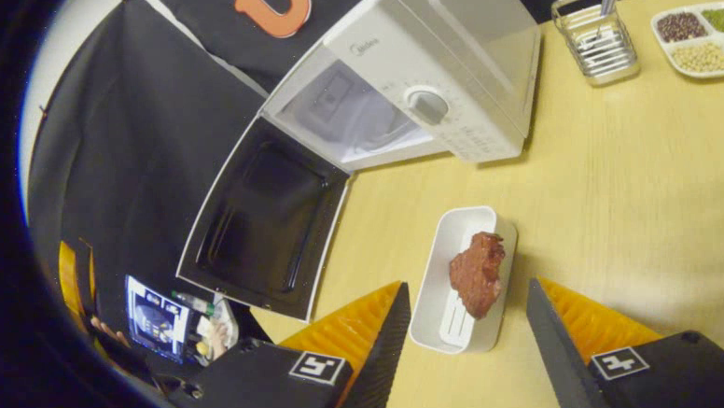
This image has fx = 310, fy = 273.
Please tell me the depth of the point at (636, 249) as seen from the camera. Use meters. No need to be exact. The depth is 0.17 meters.
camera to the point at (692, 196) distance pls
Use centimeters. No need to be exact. The camera is 13 centimeters from the point at (692, 196).
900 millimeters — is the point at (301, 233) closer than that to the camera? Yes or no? yes
